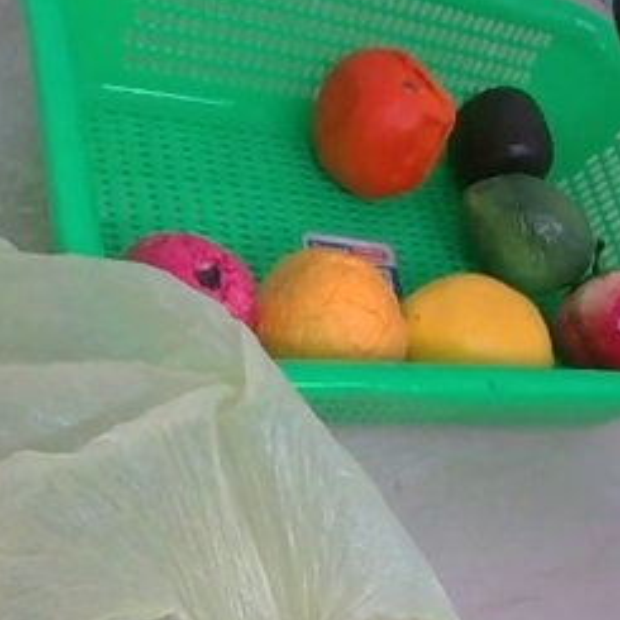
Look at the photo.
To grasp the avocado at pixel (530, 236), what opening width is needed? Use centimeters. Approx. 5.9 cm.
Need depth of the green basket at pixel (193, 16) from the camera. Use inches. Approx. 19.2 in.
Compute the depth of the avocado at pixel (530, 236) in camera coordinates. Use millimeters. Approx. 514 mm.
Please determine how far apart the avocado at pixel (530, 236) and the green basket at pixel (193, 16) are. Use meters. Approx. 0.203 m.
